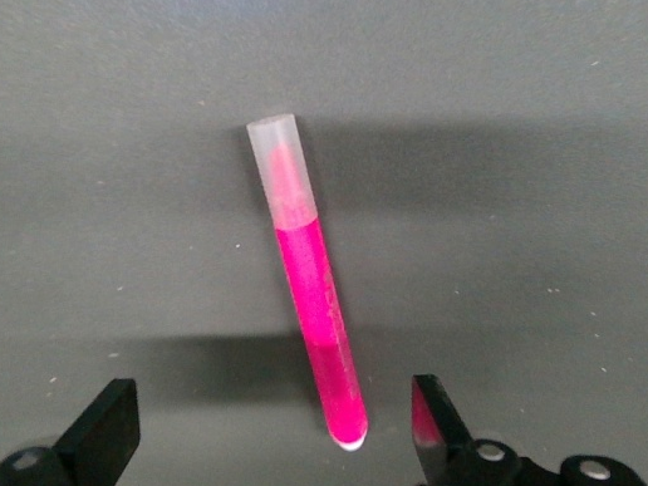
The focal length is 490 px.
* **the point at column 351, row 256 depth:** 173 millimeters.
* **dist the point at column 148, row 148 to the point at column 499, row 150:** 115 millimeters.
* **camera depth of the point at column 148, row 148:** 155 millimeters.
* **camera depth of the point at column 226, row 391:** 190 millimeters.
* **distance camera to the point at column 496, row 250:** 175 millimeters.
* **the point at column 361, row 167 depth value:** 161 millimeters.
